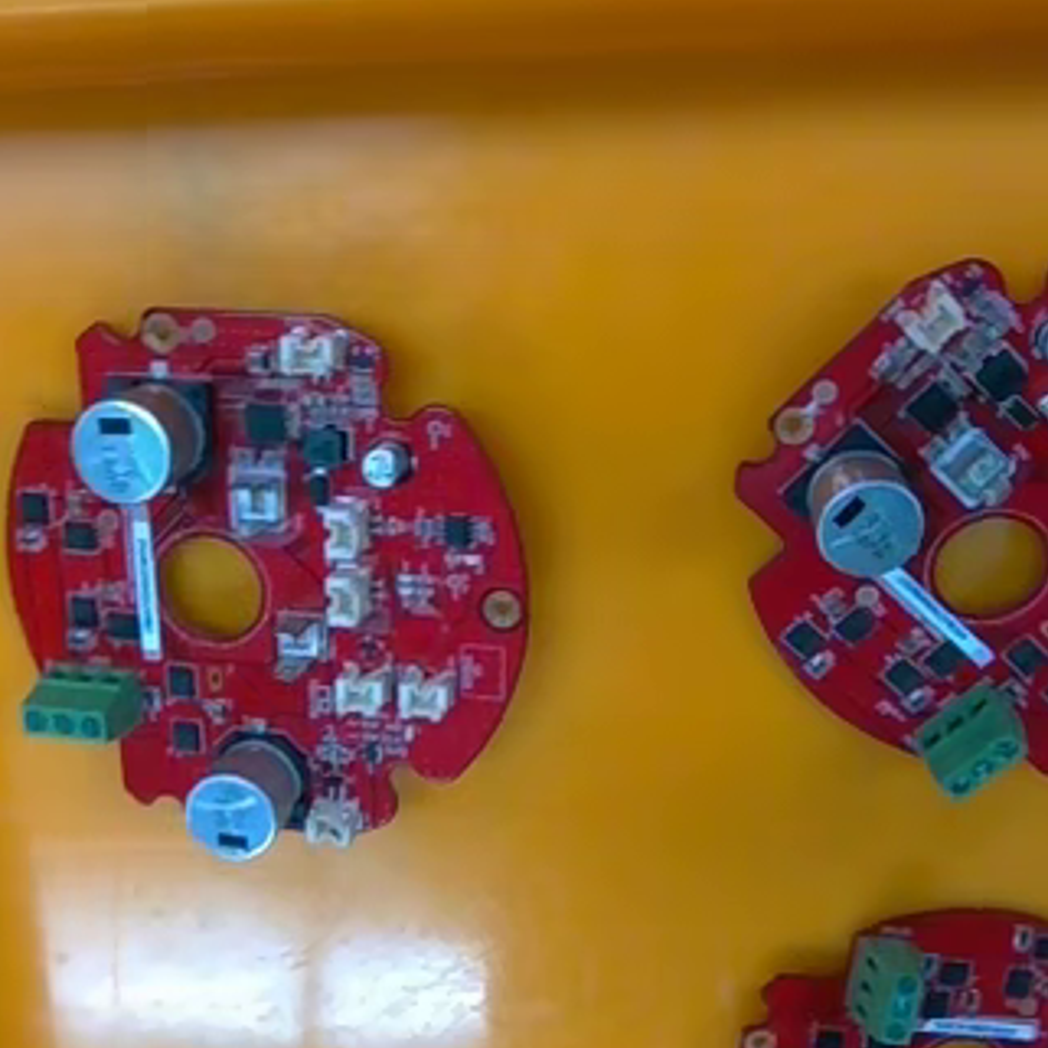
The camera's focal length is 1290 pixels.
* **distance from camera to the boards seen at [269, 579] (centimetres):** 21.5
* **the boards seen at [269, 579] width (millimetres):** 90
